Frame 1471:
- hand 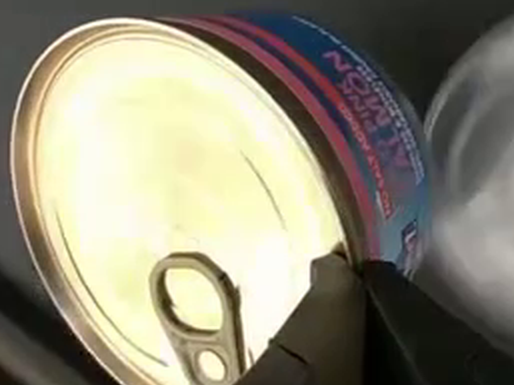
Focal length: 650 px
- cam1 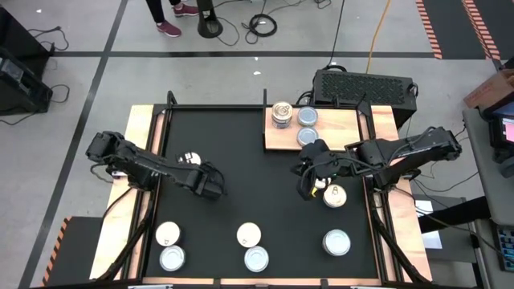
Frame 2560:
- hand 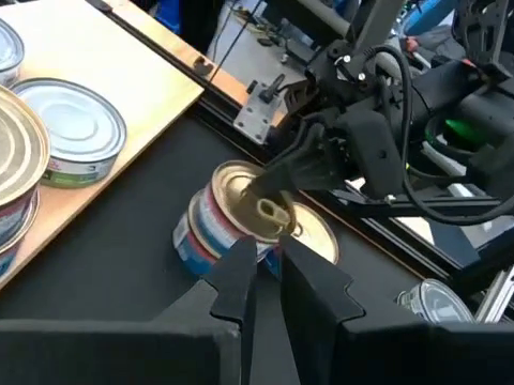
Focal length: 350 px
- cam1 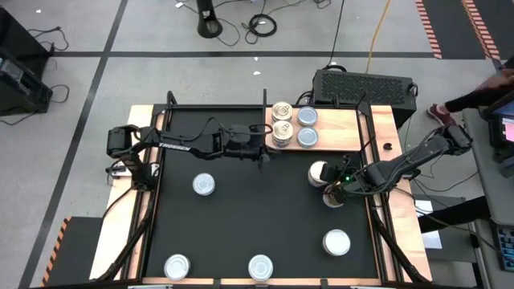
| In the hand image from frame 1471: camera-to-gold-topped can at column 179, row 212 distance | 12.6 cm |
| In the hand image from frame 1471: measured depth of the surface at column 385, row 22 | 19.7 cm |
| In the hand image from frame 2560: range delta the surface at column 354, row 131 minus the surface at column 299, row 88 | -22.0 cm |
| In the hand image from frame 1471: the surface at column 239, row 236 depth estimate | 12.0 cm |
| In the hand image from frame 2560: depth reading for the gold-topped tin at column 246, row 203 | 28.0 cm |
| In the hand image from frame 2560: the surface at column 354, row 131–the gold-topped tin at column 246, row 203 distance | 9.9 cm |
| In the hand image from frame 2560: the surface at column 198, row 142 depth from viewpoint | 44.3 cm |
